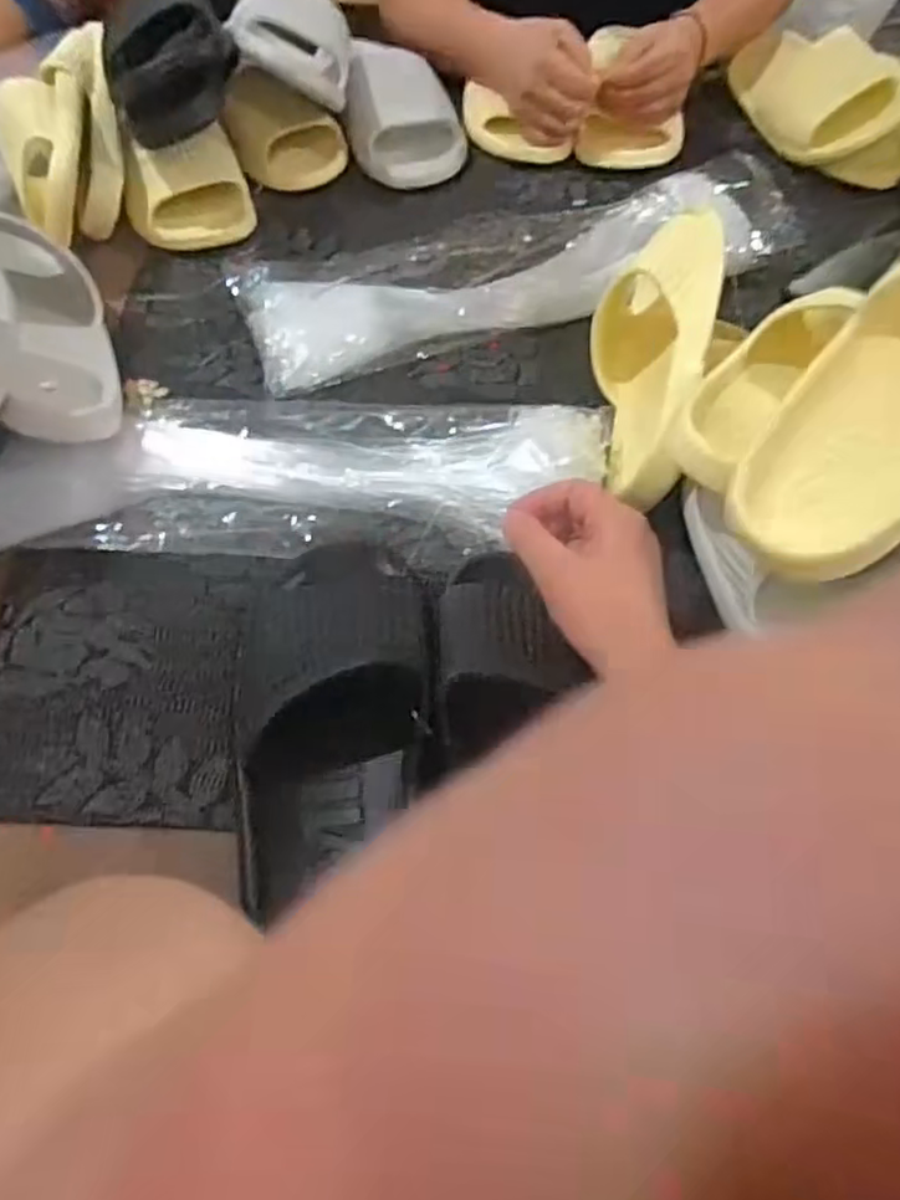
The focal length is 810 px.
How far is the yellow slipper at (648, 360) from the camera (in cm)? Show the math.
Edges: (702, 209), (629, 503)
True span across the line of sight ≈ 21.0 cm
Span in pixels = √((702 - 629)² + (503 - 209)²) = 303 px
Distance = focal length × true span / span in pixels = 810 × 21.0 / 303 = 56.1 cm
